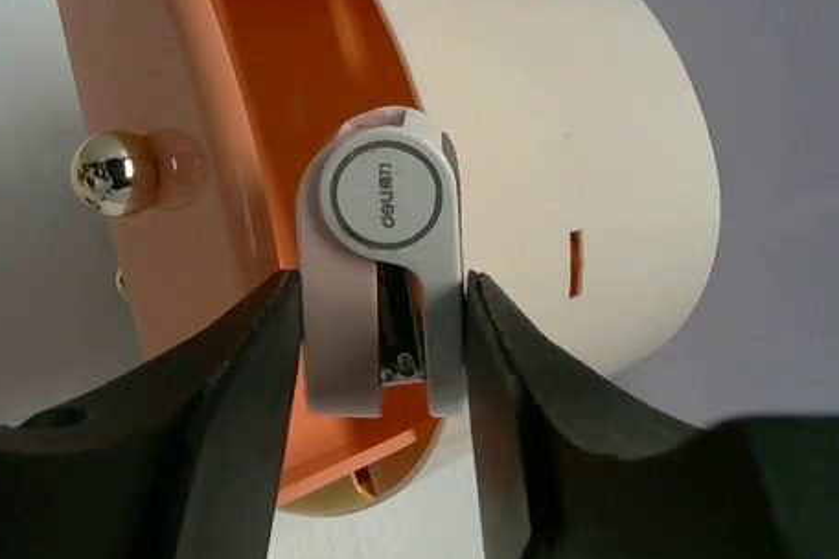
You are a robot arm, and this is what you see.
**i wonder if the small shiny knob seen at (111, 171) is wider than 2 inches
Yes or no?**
no

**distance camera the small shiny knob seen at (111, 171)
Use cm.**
18.4

